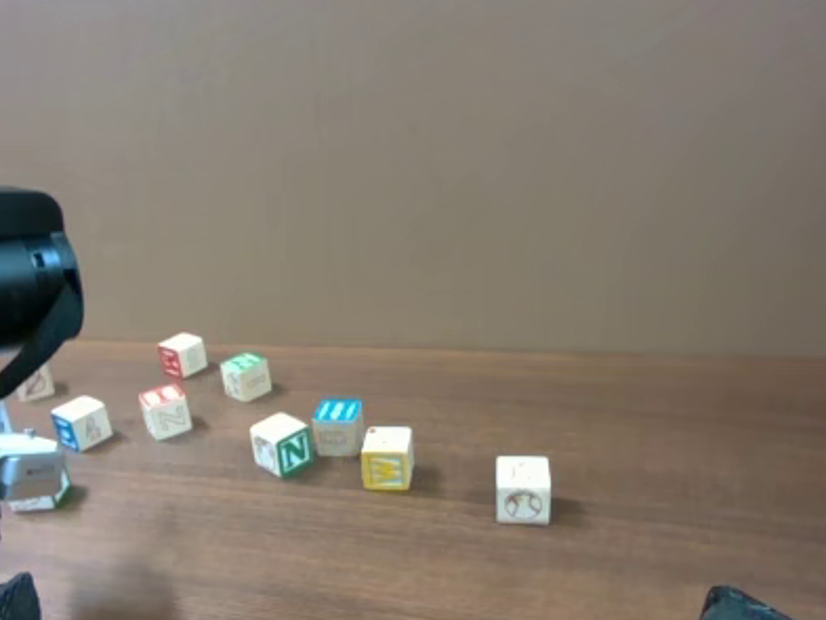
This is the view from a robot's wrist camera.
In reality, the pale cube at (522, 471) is 3.0 centimetres wide.
